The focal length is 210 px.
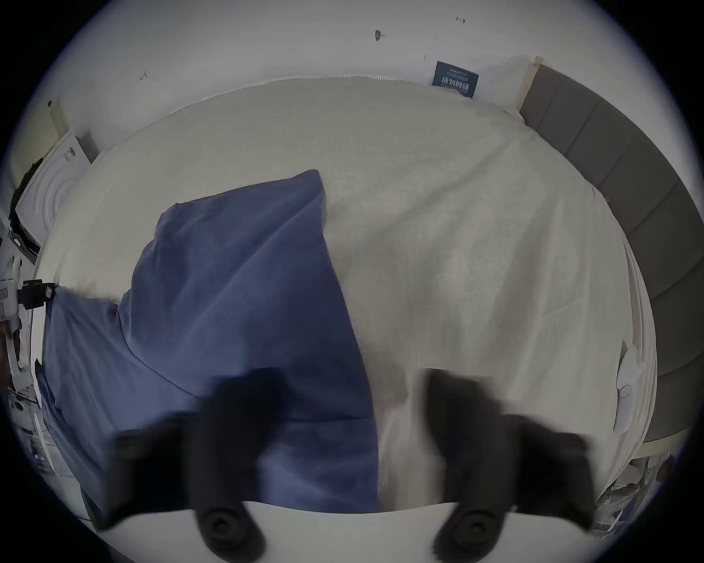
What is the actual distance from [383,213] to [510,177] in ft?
0.666

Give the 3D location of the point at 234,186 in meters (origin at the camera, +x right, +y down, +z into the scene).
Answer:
(-0.107, -0.088, 0.158)

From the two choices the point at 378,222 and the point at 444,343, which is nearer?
the point at 444,343

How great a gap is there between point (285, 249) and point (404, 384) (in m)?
0.110

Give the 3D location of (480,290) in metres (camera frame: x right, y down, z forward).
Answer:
(0.089, 0.006, 0.126)

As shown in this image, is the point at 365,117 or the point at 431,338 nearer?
the point at 431,338

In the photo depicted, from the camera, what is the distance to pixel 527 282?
130 millimetres

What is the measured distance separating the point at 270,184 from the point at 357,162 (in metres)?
0.082

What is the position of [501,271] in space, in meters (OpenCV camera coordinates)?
(0.114, -0.008, 0.133)

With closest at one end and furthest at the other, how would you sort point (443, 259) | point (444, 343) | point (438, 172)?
1. point (444, 343)
2. point (443, 259)
3. point (438, 172)

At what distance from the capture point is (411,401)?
0.332 feet

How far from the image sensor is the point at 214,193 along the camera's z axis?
6.06 inches

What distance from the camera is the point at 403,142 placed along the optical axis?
201mm

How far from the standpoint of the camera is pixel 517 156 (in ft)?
0.753

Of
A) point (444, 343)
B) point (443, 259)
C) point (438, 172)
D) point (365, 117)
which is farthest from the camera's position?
point (365, 117)

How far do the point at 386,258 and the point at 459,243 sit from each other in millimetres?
61

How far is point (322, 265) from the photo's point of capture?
0.128 meters

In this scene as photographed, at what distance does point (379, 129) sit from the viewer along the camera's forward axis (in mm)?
213

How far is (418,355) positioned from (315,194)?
0.135 metres

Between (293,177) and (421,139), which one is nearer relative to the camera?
(293,177)

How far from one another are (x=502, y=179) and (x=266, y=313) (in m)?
0.280

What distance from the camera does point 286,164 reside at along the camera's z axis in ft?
0.561

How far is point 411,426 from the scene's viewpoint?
9.6 cm
